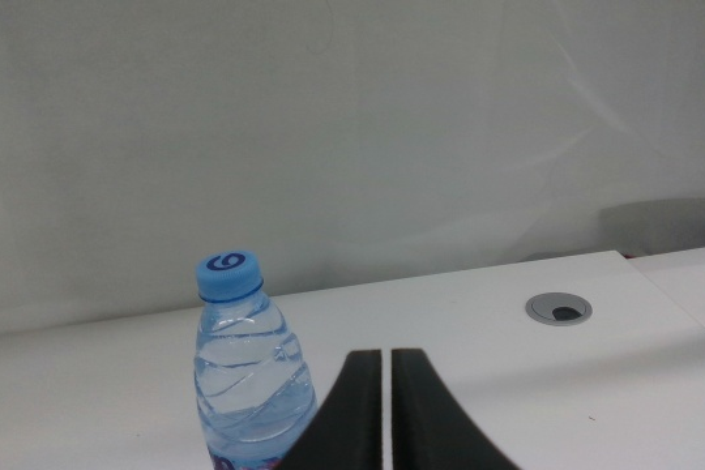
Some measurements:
Operator: The small grey round grommet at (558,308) stays put; if you carried the bottle there, would you move it right or left across the image?
Robot: right
Operator: to bring the blue cap at (230,280) to the small grey round grommet, closer to camera or farther from camera?
Robot: farther
Operator: Locate the small grey round grommet first; is the blue cap at (230,280) on its left or right side in the image?
Robot: left
Operator: To reach the bottle, which is stationary, would the small grey round grommet move closer to the camera or farther from the camera?
Robot: closer
